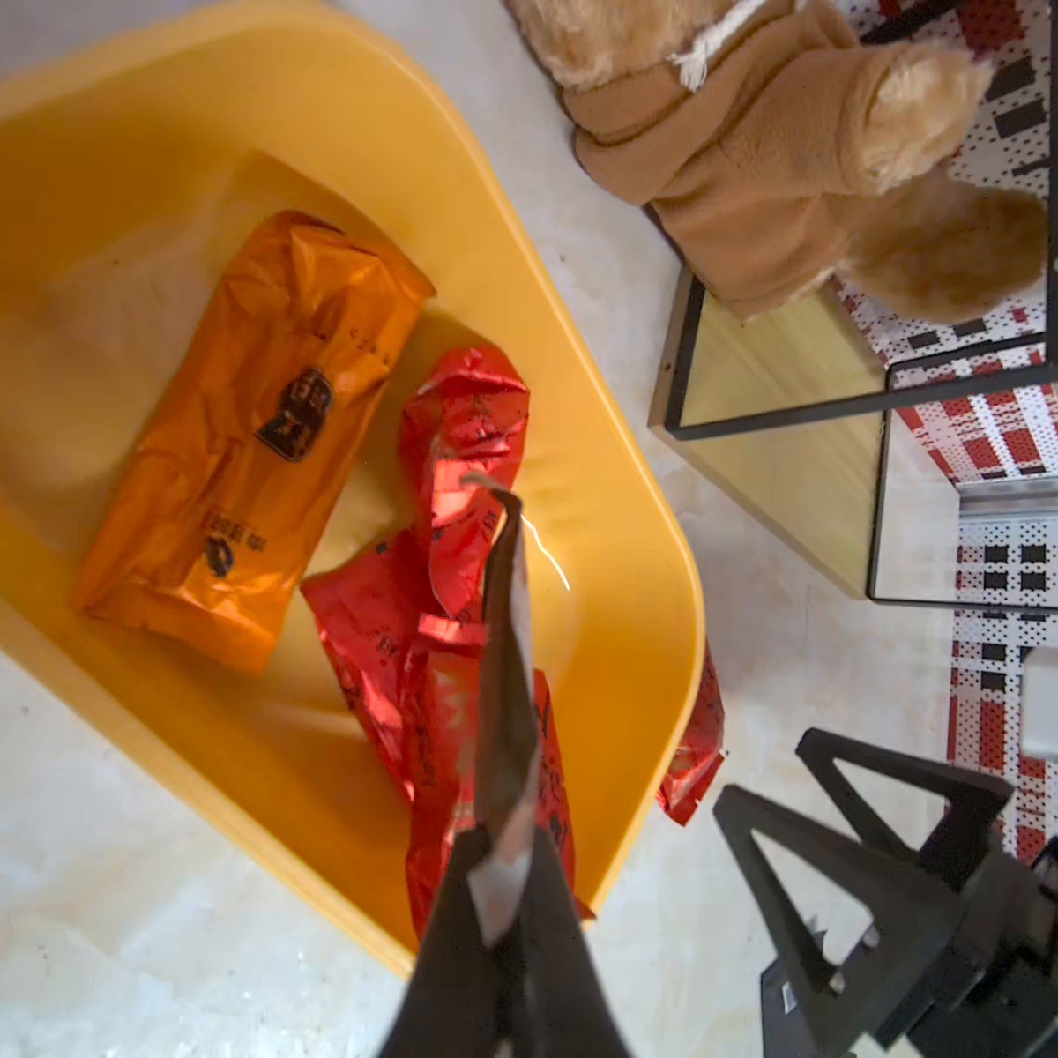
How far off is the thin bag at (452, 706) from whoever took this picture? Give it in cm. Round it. Roughly 18 centimetres
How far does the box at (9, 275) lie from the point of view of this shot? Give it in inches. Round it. Roughly 6 inches
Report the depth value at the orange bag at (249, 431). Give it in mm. Roughly 180 millimetres
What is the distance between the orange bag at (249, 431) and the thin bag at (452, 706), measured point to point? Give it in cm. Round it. Roughly 10 centimetres
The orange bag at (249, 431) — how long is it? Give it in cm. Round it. Roughly 12 centimetres
